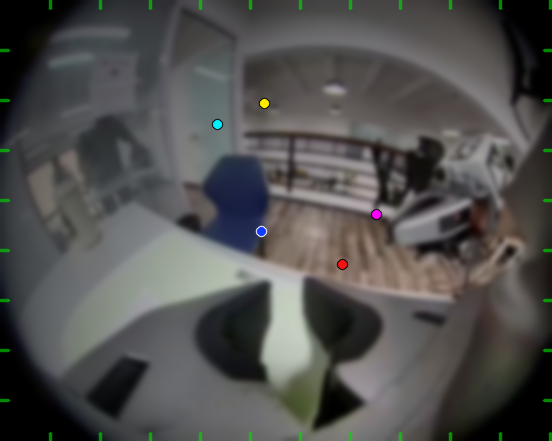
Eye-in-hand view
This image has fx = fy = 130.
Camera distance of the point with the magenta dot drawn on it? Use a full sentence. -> Along the camera's viewing axis, the point with the magenta dot drawn on it is 1.65 meters out.
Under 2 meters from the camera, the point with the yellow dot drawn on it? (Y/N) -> N
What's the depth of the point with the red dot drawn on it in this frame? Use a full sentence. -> The distance from the camera to the point with the red dot drawn on it is 1.03 meters.
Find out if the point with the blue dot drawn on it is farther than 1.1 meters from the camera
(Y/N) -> N
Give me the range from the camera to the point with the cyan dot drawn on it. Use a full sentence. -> The camera sees the point with the cyan dot drawn on it at a depth of 1.28 meters.
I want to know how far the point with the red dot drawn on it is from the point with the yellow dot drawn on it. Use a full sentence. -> The point with the yellow dot drawn on it lies at a distance from the point with the red dot drawn on it of about 5.44 meters.
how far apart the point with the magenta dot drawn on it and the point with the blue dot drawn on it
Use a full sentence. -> Straight-line distance, the point with the magenta dot drawn on it to the point with the blue dot drawn on it: 1.72 meters.
